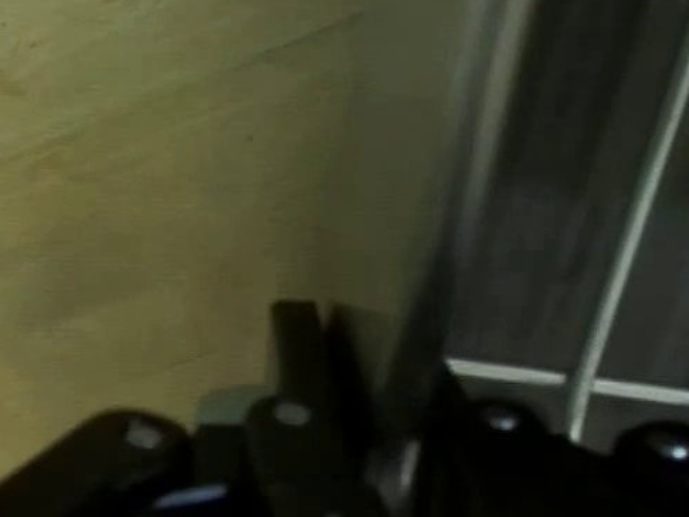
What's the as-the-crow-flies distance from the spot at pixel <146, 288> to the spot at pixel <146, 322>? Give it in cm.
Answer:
1.0cm
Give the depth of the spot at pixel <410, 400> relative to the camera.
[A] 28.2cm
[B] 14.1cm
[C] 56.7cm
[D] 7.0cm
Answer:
[B]
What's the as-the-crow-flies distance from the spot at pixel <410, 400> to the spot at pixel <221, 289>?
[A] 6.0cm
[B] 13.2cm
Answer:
[B]
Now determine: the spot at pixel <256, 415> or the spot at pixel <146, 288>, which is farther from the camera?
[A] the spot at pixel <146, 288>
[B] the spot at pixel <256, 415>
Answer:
[A]
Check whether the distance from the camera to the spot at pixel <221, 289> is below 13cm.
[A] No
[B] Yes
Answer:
[A]
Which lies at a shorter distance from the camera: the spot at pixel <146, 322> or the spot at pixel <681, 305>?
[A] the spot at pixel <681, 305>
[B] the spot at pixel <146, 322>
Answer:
[A]
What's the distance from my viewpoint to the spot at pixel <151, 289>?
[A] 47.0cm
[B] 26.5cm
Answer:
[B]
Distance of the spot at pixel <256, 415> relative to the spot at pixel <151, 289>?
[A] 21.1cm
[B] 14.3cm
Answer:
[B]
